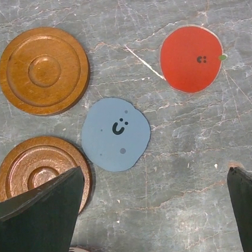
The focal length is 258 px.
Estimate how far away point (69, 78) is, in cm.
31.0
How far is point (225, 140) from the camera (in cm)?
31.3
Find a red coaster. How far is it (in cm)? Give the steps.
Pixel: (191, 58)
Endpoints: (176, 89), (204, 28)
Apparent span = √((204 - 176)² + (89 - 28)²) = 67 px
True span ≈ 8.8 cm
Depth = focal length × true span / apparent span = 258 × 8.8 / 67 = 33.9 cm
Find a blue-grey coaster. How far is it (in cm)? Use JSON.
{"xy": [116, 133], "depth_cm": 31.0}
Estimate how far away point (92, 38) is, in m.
0.324
